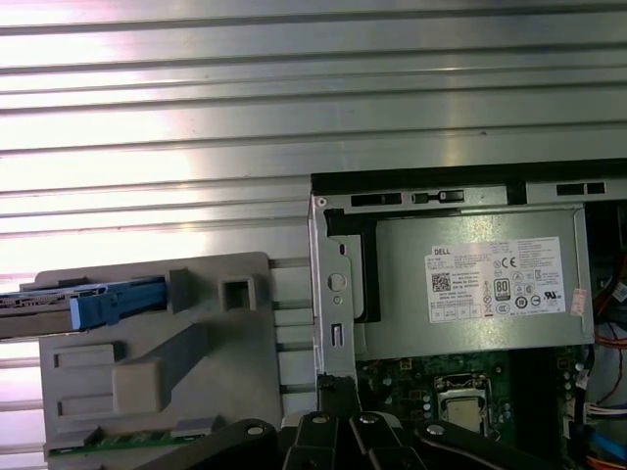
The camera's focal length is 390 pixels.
From the lens, the disk near x=69, y=308 is about two hundred eleven millimetres away.
Going straight from the point at x=274, y=186 to the disk near x=69, y=308 covers two hundred nine millimetres.
Seen from the camera, the point at x=306, y=356 lies at a depth of three hundred sixty-six millimetres.
Out of the point at x=281, y=199 and the point at x=62, y=330, the one further from the camera is the point at x=281, y=199.
Checking the point at x=425, y=180 against the point at x=274, y=186, the farther from the camera turns out to be the point at x=274, y=186.
The camera is separated from the point at x=74, y=345 by three hundred fifty-four millimetres.
